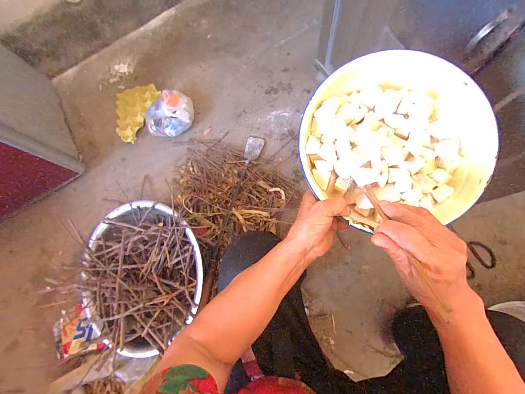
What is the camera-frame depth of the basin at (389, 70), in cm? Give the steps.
Opposite edges: (297, 140), (499, 139)
Real size across the view ≈ 29.2 cm
Apparent size = √((499 − 297)² + (140 − 139)²) = 202 px
Focal length ≈ 230 px
Depth = focal length × real size / apparent size = 230 × 29.2 / 202 = 33.2 cm
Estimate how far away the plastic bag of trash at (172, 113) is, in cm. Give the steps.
Opposite edges: (145, 114), (194, 114)
Real size across the view ≈ 19.0 cm
Apparent size = 194 − 145 = 49 px
Depth = focal length × real size / apparent size = 230 × 19.0 / 49 = 89.2 cm
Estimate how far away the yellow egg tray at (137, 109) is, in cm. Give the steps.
Opposite edges: (152, 83), (121, 139)
Real size across the view ≈ 26.9 cm
Apparent size = √((152 − 121)² + (139 − 83)²) = 64 px
Depth = focal length × real size / apparent size = 230 × 26.9 / 64 = 96.7 cm
